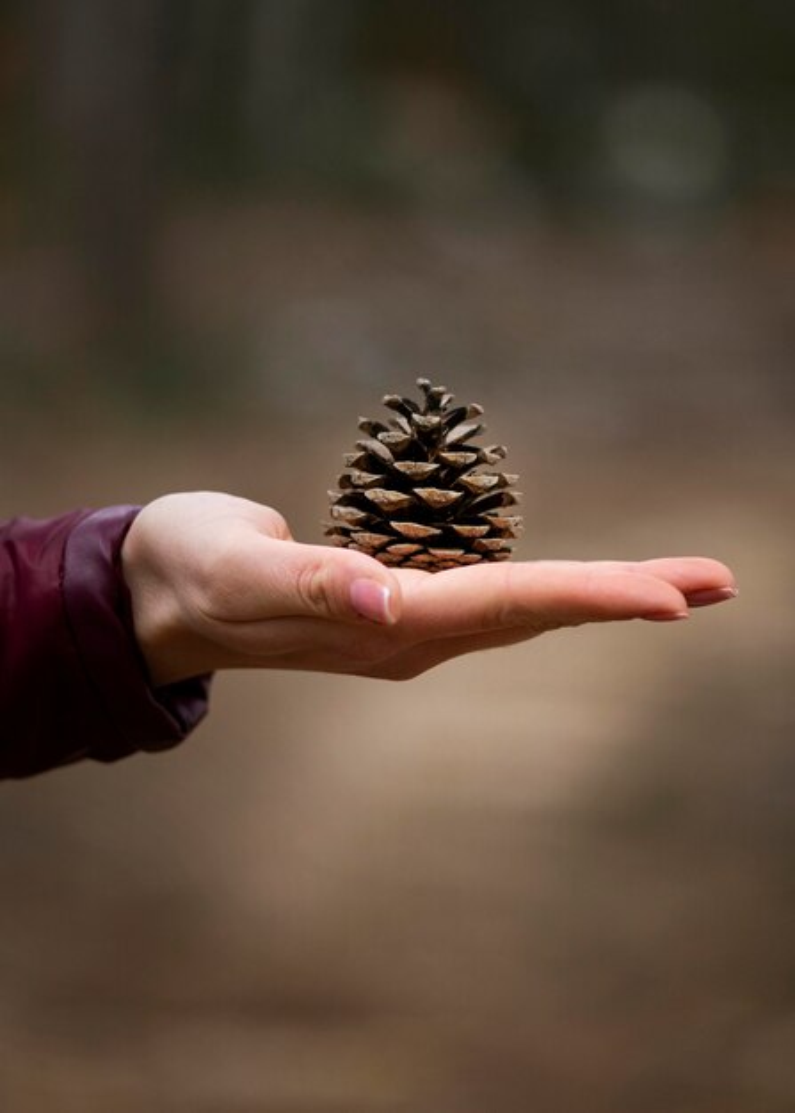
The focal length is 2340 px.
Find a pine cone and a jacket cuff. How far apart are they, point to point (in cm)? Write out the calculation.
Pine cone: pixel (424, 488), depth ≈ 66.6 cm
Jacket cuff: pixel (120, 646), depth ≈ 69.3 cm
Gap in the image plane ≈ 10.1 cm
Depth gap = 69.3 − 66.6 = 2.7 cm
Total distance = √(gap in the image plane² + depth gap²) = √(10.1² + 2.7²) = 10.5 cm
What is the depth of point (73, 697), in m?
0.701
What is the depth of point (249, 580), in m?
0.634
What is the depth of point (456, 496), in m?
0.661
